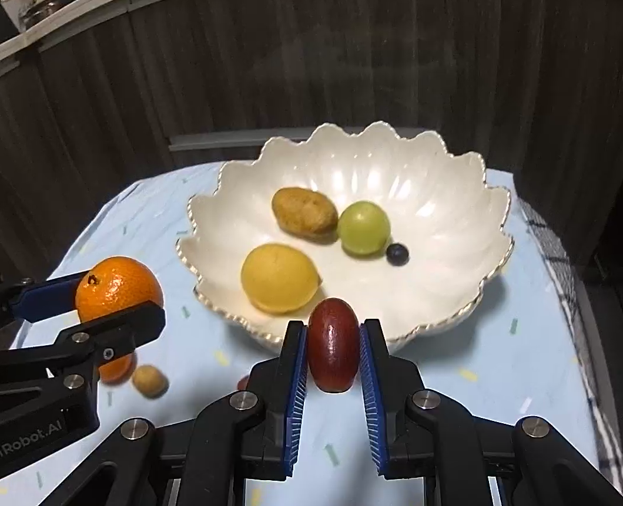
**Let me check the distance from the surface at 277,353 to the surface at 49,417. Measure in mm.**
201

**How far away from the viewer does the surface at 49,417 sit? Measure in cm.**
7.4

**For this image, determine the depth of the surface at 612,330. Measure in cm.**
54.9

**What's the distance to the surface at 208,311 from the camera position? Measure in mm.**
317

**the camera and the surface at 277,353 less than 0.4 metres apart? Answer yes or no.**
yes

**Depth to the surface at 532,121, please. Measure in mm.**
535

